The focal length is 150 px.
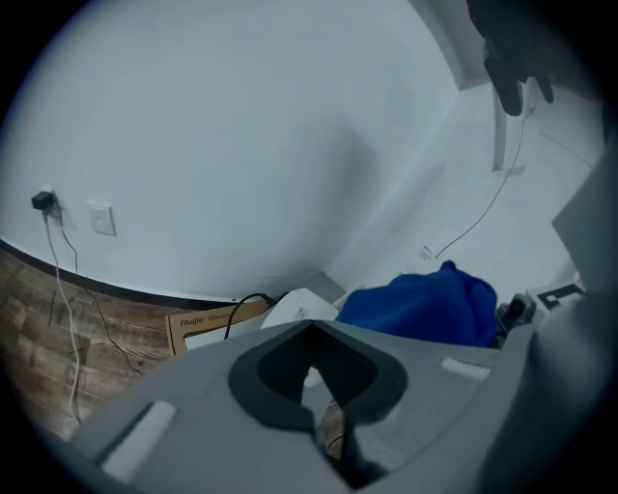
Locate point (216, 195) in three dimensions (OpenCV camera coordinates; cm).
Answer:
(-22.8, -12.9, 30.9)

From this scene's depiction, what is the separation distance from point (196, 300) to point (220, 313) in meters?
0.20

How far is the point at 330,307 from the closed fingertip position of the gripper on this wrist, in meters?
0.28

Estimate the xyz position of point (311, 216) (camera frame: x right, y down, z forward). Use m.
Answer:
(0.004, -0.100, 0.456)

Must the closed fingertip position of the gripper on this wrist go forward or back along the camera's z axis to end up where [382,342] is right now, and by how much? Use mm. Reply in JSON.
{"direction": "back", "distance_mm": 46}

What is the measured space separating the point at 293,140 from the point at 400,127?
1.130 ft

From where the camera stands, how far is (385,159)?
0.40 meters

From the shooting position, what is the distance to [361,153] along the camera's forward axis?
0.37 meters

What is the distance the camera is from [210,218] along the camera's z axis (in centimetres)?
33.6

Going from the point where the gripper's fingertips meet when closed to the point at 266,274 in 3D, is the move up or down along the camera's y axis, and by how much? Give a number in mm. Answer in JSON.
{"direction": "down", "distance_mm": 49}

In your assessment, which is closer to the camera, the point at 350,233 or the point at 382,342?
the point at 382,342

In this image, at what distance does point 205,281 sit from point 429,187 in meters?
0.89

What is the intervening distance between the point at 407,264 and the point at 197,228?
0.96m

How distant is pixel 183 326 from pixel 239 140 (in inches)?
18.97

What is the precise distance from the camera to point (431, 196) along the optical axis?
460 mm

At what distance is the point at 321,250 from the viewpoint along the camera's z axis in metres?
0.57

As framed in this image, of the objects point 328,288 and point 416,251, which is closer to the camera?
point 328,288

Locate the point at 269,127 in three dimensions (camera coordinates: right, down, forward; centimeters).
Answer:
(-8.8, -26.3, 25.9)

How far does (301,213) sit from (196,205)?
0.29m

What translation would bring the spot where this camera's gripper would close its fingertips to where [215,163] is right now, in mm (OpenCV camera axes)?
(-218, -242, 155)

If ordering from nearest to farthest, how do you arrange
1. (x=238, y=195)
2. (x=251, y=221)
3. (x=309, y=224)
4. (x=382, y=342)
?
1. (x=382, y=342)
2. (x=238, y=195)
3. (x=251, y=221)
4. (x=309, y=224)

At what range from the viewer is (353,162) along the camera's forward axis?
0.38 m

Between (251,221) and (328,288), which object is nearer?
(251,221)

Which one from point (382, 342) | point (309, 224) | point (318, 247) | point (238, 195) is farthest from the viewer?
point (318, 247)

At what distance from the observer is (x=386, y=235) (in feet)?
1.80

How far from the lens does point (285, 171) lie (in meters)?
0.34

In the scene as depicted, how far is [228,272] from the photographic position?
0.47 m
